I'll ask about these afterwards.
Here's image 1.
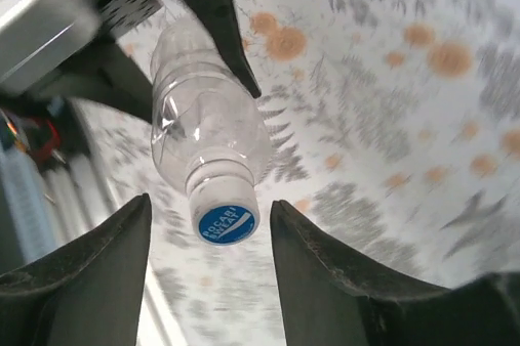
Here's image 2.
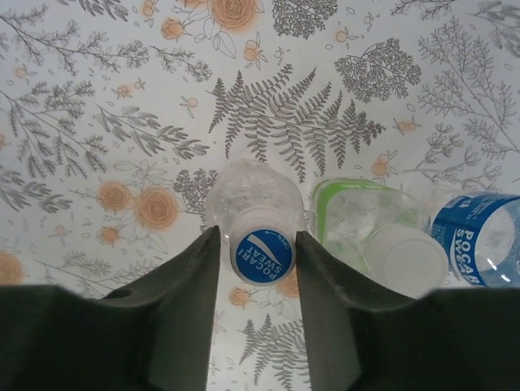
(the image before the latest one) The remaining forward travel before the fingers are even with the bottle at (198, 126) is 6 cm.
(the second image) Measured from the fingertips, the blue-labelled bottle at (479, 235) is 13 cm away.
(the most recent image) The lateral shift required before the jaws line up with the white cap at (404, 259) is 7 cm right.
